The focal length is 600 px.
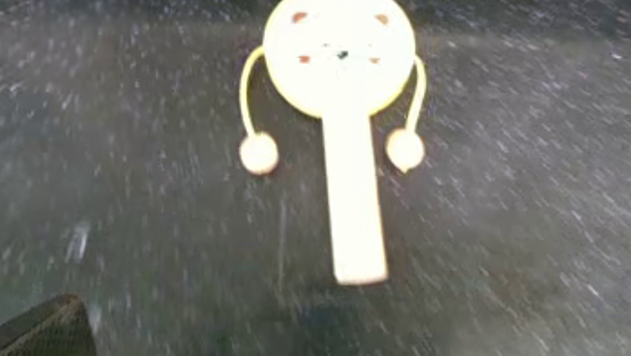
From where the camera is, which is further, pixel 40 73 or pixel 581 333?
pixel 40 73

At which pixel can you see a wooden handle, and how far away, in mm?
(339, 113), 179 mm

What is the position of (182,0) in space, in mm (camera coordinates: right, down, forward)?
(-46, -61, 206)

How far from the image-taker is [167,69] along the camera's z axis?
0.656 feet

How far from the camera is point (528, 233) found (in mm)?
187

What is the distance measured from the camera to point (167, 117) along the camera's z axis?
7.72 inches

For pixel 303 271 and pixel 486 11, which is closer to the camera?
pixel 303 271

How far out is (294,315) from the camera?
0.592 ft

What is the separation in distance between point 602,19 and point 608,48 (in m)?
0.012

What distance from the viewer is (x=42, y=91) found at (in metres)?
0.199

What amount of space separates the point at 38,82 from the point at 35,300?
69 mm

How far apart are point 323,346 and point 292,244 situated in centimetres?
3.1

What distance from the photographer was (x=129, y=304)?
0.599 feet

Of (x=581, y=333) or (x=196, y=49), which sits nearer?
(x=581, y=333)

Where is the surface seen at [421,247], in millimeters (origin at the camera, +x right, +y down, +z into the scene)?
(33, 22, 185)

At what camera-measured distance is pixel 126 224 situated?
0.618 feet

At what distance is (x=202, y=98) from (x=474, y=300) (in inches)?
4.24

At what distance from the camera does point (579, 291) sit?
18.2cm
